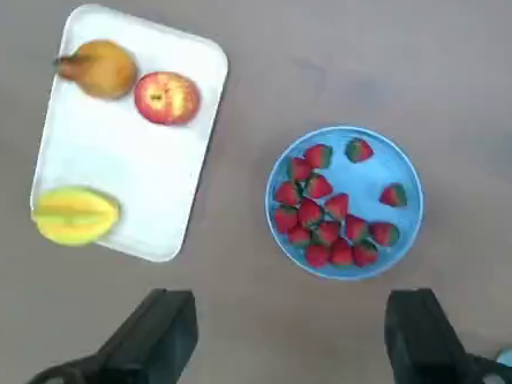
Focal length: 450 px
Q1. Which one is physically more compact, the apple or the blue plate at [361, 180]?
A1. the apple

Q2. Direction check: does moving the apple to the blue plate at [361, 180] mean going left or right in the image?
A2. right

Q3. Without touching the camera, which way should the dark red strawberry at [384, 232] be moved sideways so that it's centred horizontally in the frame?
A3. left

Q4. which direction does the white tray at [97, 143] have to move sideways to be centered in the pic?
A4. right

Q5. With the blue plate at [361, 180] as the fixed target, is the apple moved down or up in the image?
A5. down

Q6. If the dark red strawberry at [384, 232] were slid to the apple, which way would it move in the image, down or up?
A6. up

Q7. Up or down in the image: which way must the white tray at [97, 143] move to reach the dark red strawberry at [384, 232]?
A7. down

